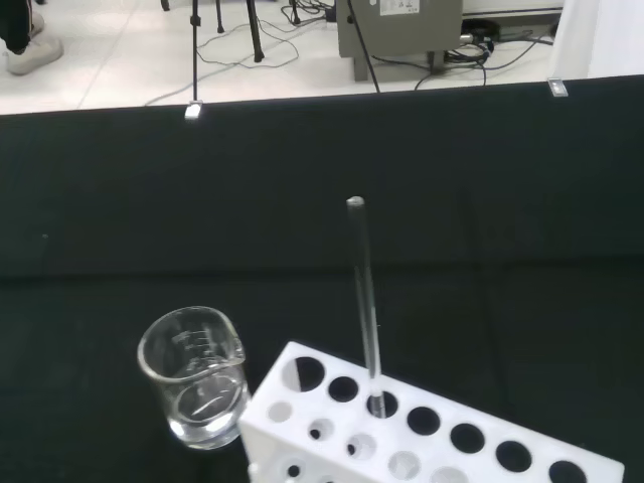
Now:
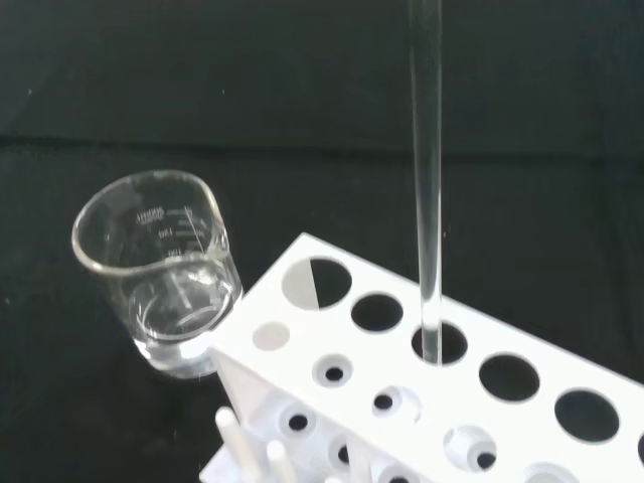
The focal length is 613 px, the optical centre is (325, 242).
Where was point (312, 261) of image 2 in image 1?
[297, 359]
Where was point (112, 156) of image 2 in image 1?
[124, 285]
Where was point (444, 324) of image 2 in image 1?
[384, 392]
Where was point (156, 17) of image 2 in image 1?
[140, 166]
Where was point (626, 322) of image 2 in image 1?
[503, 378]
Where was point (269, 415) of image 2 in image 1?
[273, 468]
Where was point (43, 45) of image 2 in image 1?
[49, 195]
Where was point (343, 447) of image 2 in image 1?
[329, 481]
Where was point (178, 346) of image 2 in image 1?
[205, 427]
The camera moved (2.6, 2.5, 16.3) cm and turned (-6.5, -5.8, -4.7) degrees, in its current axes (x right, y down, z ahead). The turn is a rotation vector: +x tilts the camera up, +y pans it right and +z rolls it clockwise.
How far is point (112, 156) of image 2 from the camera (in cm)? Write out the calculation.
In image 1: (124, 285)
Lens distortion: small
Without the rotation = (124, 285) rotated by (6.5, 5.8, 4.7) degrees = (191, 202)
Parallax in x = 191 − 112 = 79 px
Pixels from centre = 191 − 325 = -134 px
Depth = (focal length × move right − pixels from centre × move ahead) / parallax = (613 × 2.6 − (-134) × 16.3) / 79 = (1593.8 − (-2184.2)) / 79 = 3778 / 79 = 47.8 cm
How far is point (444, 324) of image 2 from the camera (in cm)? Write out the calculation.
In image 1: (384, 392)
Lens distortion: small
Without the rotation = (384, 392) rotated by (6.5, 5.8, 4.7) degrees = (436, 328)
Parallax in x = 436 − 444 = -8 px, too small to triangulate
Depth ≈ 24.9 cm
